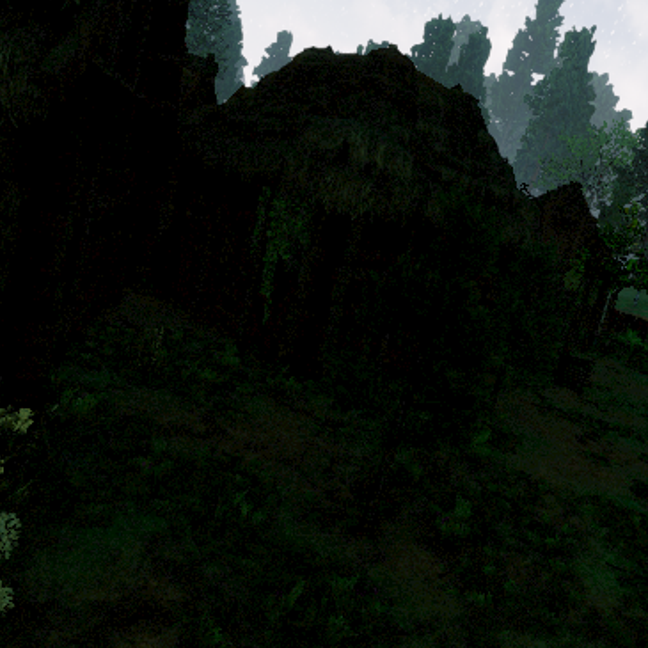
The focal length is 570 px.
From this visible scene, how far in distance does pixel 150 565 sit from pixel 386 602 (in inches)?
77.1

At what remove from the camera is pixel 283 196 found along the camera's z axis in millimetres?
11221

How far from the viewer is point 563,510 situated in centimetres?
771

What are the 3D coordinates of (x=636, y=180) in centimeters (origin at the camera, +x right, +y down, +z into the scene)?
(4057, -1878, 6772)

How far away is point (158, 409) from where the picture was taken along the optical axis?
25.7ft

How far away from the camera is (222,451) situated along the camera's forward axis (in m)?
7.06

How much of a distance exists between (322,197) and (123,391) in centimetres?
435

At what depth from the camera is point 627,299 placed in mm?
59633

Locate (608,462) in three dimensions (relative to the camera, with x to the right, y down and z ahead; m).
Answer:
(5.56, 2.69, 10.40)

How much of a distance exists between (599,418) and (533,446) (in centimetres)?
520

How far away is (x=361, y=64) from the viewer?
1192 cm

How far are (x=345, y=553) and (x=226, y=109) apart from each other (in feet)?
35.9

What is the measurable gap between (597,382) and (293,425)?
38.8ft

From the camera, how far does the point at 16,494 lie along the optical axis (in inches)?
198

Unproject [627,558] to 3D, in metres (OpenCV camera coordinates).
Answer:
(3.84, 2.95, 6.72)

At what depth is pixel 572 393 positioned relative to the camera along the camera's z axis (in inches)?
607

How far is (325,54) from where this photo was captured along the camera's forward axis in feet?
42.4
